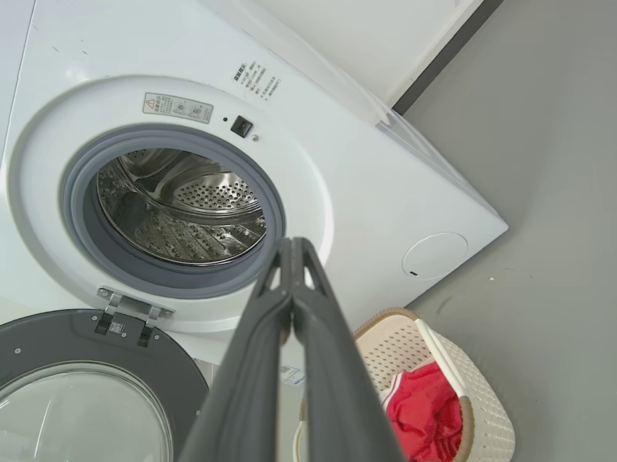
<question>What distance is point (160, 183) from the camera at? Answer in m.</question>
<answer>about 0.875 m</answer>
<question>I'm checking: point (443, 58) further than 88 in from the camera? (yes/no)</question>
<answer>no</answer>
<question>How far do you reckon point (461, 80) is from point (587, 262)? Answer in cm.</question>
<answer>about 59.1 cm</answer>
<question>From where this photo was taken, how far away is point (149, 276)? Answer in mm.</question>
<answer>about 596 mm</answer>
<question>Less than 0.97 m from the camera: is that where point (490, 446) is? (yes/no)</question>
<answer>yes</answer>
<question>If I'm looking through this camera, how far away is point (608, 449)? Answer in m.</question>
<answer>about 0.381 m</answer>
